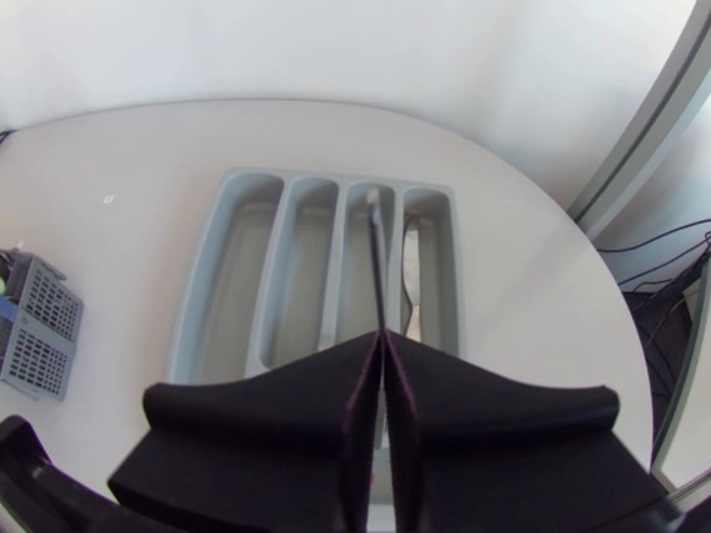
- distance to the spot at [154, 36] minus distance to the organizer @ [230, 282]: 7 centimeters
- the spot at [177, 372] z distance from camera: 28 centimeters
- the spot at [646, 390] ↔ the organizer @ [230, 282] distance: 57 centimeters
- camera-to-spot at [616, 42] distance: 35 centimeters
